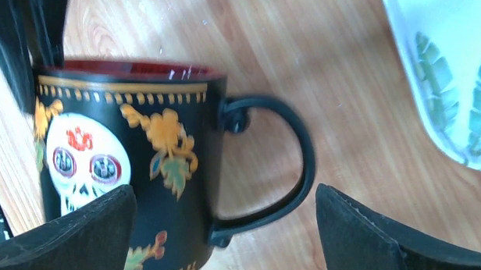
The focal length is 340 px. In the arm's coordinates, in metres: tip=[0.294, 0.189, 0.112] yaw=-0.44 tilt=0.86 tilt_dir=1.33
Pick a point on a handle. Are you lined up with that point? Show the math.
Handle: pixel (221, 230)
Going straight down, the gripper lands at: (250, 174)
Error right in the picture ≈ -0.008 m
Error up in the picture ≈ -0.028 m
Picture right, in the arm's axes = (cos(yaw), sin(yaw)) = (cos(-0.44), sin(-0.44)) = (0.905, -0.426)
Picture up, in the arm's axes = (-sin(yaw), cos(yaw)) = (0.426, 0.905)
Move = error right · picture right + error up · picture up = -0.008 · (0.905, -0.426) + (-0.028) · (0.426, 0.905) = (-0.019, -0.022) m
Target = tip + move = (0.294, 0.189) + (-0.019, -0.022) = (0.275, 0.167) m
Distance to move = √((-0.019)² + (-0.022)²) = 0.029 m
Lined up (within 0.02 m)? 0.029 ≥ 0.02, so no
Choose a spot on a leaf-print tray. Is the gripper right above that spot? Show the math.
Leaf-print tray: pixel (474, 18)
Going straight down, the gripper lands at: (250, 174)
Error right in the picture ≈ 0.137 m
Error up in the picture ≈ 0.096 m
Picture right, in the arm's axes = (cos(yaw), sin(yaw)) = (cos(-0.44), sin(-0.44)) = (0.905, -0.426)
Picture up, in the arm's axes = (-sin(yaw), cos(yaw)) = (0.426, 0.905)
Move = error right · picture right + error up · picture up = 0.137 · (0.905, -0.426) + 0.096 · (0.426, 0.905) = (0.165, 0.029) m
Target = tip + move = (0.294, 0.189) + (0.165, 0.029) = (0.459, 0.218) m
Distance to move = √(0.165² + 0.029²) = 0.168 m
Lined up (within 0.02 m)? 0.168 ≥ 0.02, so no
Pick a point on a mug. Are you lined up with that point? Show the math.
Mug: pixel (133, 118)
Going straight down, the gripper lands at: (250, 174)
Error right in the picture ≈ -0.031 m
Error up in the picture ≈ 0.034 m
Picture right, in the arm's axes = (cos(yaw), sin(yaw)) = (cos(-0.44), sin(-0.44)) = (0.905, -0.426)
Picture up, in the arm's axes = (-sin(yaw), cos(yaw)) = (0.426, 0.905)
Move = error right · picture right + error up · picture up = -0.031 · (0.905, -0.426) + 0.034 · (0.426, 0.905) = (-0.014, 0.044) m
Target = tip + move = (0.294, 0.189) + (-0.014, 0.044) = (0.280, 0.233) m
Distance to move = √((-0.014)² + 0.044²) = 0.046 m
Lined up (within 0.02 m)? 0.046 ≥ 0.02, so no
